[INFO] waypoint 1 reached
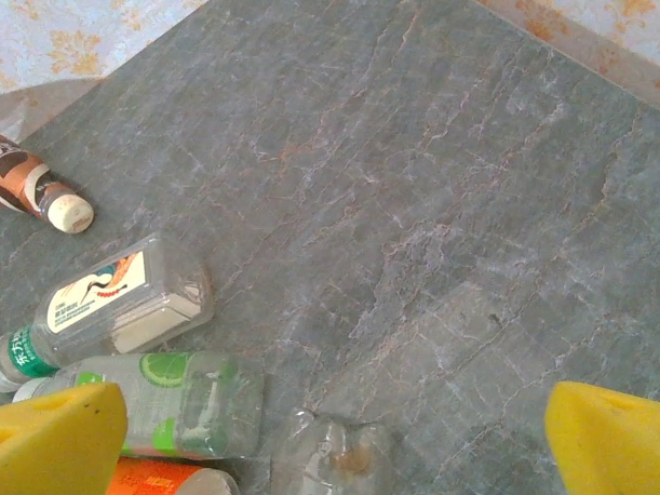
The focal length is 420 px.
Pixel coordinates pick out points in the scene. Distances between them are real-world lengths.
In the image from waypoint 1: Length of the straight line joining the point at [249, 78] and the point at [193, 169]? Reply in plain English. The point at [249, 78] and the point at [193, 169] sit about 0.105 m from each other.
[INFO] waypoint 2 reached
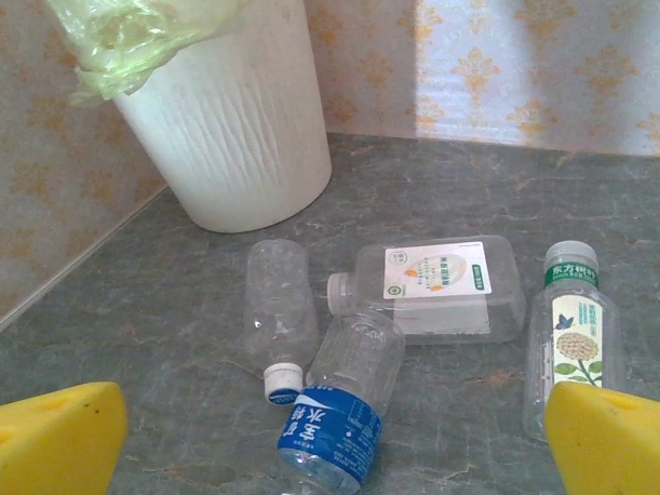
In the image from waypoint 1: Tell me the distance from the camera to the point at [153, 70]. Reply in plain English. The distance from the camera to the point at [153, 70] is 0.455 m.
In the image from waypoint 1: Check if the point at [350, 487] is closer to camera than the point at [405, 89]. Yes.
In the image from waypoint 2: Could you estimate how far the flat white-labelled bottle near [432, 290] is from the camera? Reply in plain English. Along the camera's viewing axis, the flat white-labelled bottle near [432, 290] is 0.348 m out.
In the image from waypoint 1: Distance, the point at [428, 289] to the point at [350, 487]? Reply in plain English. Measured in 3D, the distance from the point at [428, 289] to the point at [350, 487] is 0.121 m.
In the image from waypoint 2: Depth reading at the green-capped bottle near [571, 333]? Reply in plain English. The green-capped bottle near [571, 333] lies at roughly 0.284 m from the camera.
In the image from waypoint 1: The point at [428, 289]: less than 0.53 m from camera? Yes.
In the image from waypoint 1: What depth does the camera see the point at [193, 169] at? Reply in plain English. From the lens, the point at [193, 169] is about 0.374 m away.
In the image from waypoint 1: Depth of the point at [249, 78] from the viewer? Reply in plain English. The camera is separated from the point at [249, 78] by 0.399 m.
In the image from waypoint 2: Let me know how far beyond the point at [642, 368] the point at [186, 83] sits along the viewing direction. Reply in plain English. How much farther the point at [186, 83] is than the point at [642, 368] from the camera: 0.087 m.
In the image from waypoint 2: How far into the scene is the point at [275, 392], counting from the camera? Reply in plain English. From where the picture was taken, the point at [275, 392] is about 0.324 m away.
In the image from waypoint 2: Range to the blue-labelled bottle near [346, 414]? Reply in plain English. From the lens, the blue-labelled bottle near [346, 414] is about 0.278 m away.
